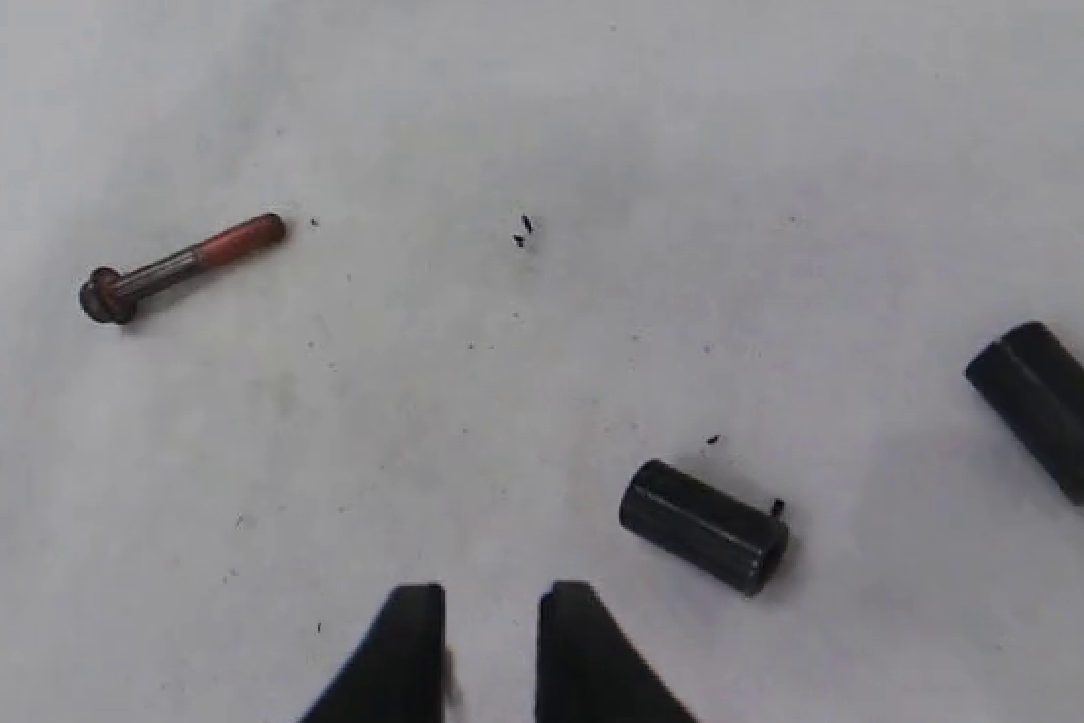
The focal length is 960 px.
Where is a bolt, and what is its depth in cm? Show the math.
Location: (185, 265)
Endpoints: (83, 311), (278, 214)
Size in the image = √((278 - 83)² + (311 - 214)²) = 218 px
True size ≈ 7.5 cm
Distance from the camera = focal length × true size / size in the image = 960 × 7.5 / 218 = 33.0 cm
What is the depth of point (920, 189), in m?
0.222
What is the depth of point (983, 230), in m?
0.213
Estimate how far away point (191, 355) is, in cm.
30.9
